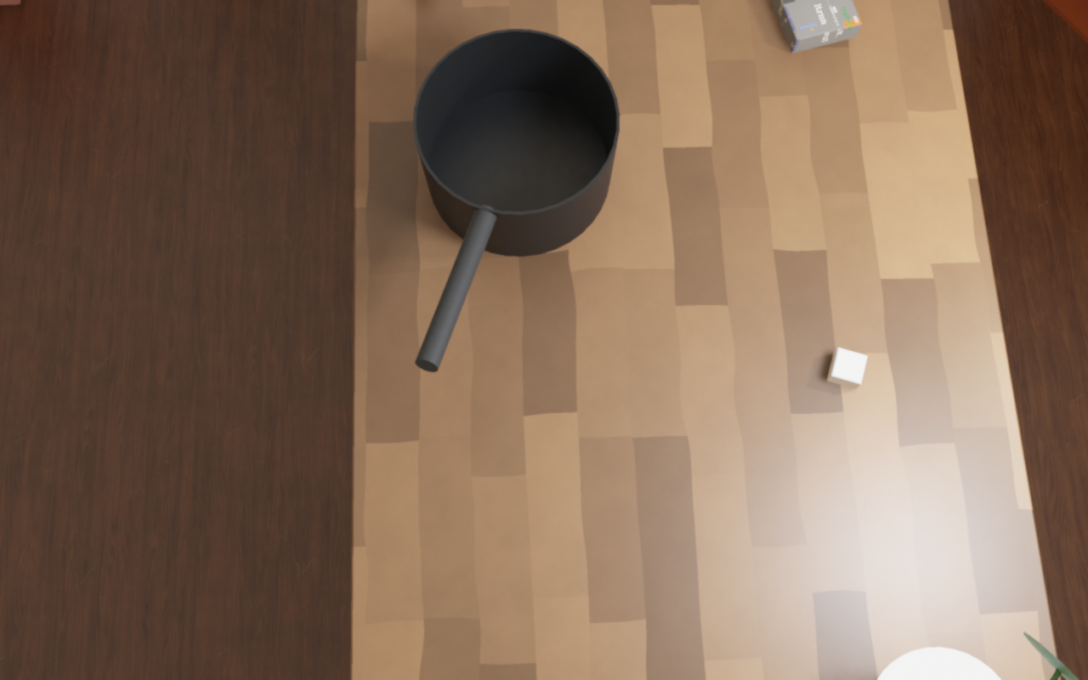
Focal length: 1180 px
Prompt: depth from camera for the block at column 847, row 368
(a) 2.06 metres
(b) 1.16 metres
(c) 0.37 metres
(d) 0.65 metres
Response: b

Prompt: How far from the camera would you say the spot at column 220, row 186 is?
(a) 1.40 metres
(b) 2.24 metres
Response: b

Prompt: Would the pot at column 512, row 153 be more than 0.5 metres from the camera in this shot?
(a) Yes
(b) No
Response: a

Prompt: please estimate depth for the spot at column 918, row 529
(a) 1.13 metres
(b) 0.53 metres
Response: a

